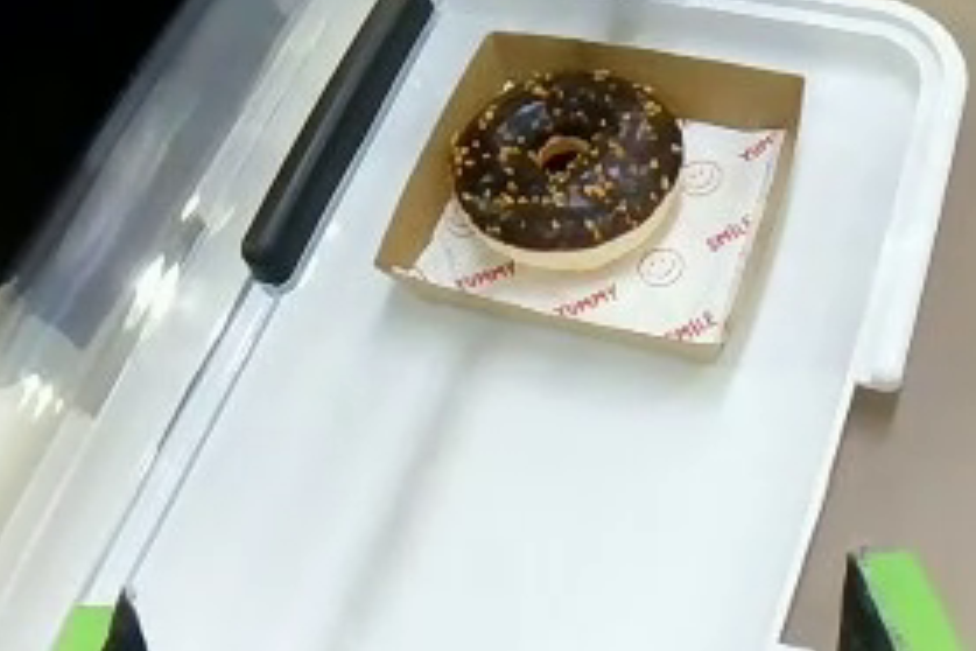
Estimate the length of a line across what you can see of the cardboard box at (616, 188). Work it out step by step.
True span ≈ 14.8 cm
Opposite edges: (426, 144), (777, 225)
Span in the image = √((777 − 426)² + (225 − 144)²) = 360 px
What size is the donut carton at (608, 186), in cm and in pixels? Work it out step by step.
True span ≈ 14.8 cm
Opposite edges: (425, 144), (777, 225)
Span in the image = √((777 − 425)² + (225 − 144)²) = 361 px
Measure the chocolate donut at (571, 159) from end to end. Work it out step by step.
True span ≈ 9.0 cm
Opposite edges: (453, 169), (680, 169)
Span in the image = 680 − 453 = 227 px
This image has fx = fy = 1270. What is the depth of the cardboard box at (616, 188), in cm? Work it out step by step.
Distance from the camera = focal length × true span ÷ span in the image = 1270 × 14.8 ÷ 360 = 52.2 cm
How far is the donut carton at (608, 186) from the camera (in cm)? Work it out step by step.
Distance from the camera = focal length × true span ÷ span in the image = 1270 × 14.8 ÷ 361 = 52.1 cm
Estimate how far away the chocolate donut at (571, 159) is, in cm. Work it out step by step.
Distance from the camera = focal length × true span ÷ span in the image = 1270 × 9.0 ÷ 227 = 50.4 cm
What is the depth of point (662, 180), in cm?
48.7
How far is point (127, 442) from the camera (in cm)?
29.9
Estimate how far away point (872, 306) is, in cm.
44.2
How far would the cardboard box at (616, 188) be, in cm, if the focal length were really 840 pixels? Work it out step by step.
Distance from the camera = focal length × true span ÷ span in the image = 840 × 14.8 ÷ 360 = 34.5 cm
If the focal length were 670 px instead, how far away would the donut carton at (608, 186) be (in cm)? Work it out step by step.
Distance from the camera = focal length × true span ÷ span in the image = 670 × 14.8 ÷ 361 = 27.5 cm
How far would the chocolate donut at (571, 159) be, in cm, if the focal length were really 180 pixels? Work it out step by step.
Distance from the camera = focal length × true span ÷ span in the image = 180 × 9.0 ÷ 227 = 7.1 cm
